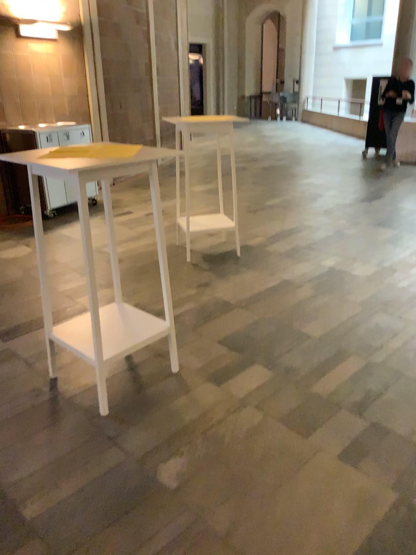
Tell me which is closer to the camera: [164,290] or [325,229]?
[164,290]

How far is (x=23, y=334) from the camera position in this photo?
9.72 ft

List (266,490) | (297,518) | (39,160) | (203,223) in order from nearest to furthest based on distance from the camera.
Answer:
1. (297,518)
2. (266,490)
3. (39,160)
4. (203,223)

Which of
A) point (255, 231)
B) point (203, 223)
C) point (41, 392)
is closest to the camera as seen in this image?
point (41, 392)

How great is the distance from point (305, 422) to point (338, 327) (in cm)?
96

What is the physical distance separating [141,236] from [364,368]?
2.92 m

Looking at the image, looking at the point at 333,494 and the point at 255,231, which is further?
the point at 255,231

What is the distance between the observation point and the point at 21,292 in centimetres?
357

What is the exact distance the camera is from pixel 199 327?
9.81 feet

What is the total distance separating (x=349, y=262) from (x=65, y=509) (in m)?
3.06

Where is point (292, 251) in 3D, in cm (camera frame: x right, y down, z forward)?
(78, -23, 429)

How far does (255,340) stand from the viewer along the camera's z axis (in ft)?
9.27

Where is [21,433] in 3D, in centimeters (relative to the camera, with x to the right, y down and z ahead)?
(-86, 72, 212)

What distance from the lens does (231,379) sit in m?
2.47

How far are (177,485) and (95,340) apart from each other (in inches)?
28.6

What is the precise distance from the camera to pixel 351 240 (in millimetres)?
4562

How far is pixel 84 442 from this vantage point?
80.9 inches

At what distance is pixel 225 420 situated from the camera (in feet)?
7.12

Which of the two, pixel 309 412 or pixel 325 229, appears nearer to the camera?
pixel 309 412

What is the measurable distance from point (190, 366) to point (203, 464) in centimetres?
72

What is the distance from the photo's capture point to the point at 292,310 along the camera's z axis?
10.5 ft

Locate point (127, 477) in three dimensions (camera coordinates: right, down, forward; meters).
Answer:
(-0.33, 0.82, 1.87)

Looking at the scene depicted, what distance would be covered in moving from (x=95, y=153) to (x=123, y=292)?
1743 mm
